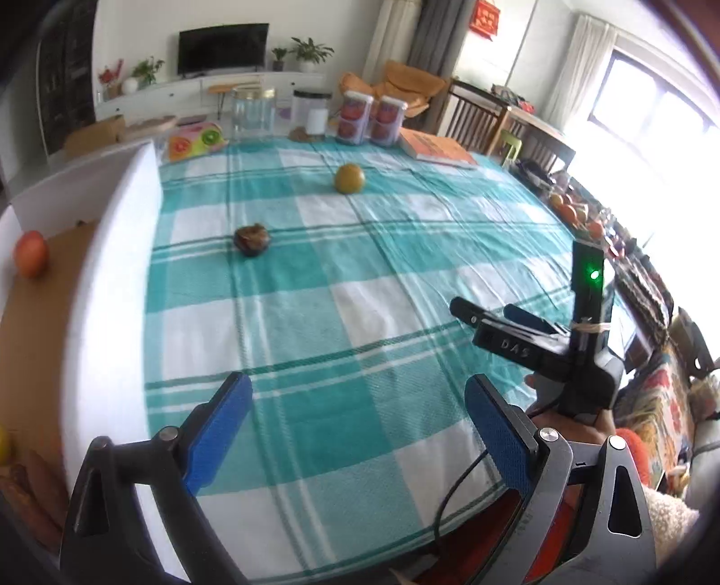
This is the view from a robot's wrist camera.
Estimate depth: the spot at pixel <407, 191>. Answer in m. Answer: 0.46 m.
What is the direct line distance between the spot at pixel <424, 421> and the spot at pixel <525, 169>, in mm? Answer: 1047 mm.
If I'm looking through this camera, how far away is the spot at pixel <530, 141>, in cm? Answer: 246 cm.
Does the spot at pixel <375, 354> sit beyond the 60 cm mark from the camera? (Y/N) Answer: N.
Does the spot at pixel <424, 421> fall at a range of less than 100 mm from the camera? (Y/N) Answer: N.
